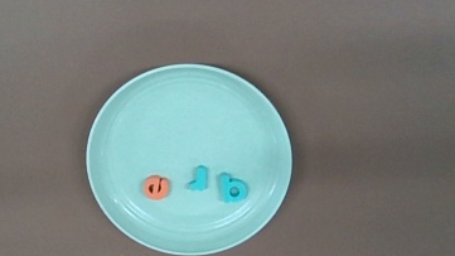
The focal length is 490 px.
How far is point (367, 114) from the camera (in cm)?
46.8
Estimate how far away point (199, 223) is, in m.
0.518
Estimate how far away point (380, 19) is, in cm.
43.4
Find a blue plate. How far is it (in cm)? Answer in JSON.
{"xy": [178, 124], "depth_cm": 47.8}
